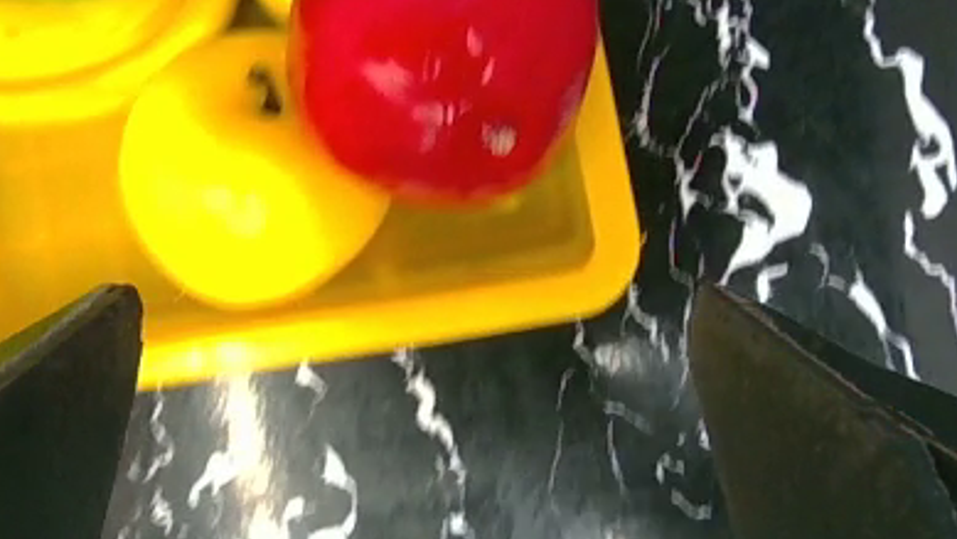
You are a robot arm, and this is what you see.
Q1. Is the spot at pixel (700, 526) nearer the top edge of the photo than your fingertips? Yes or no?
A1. no

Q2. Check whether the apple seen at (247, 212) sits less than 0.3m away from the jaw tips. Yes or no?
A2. yes

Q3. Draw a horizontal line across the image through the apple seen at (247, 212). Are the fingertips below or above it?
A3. below

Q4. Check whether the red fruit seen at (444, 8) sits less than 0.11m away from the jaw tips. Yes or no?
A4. yes

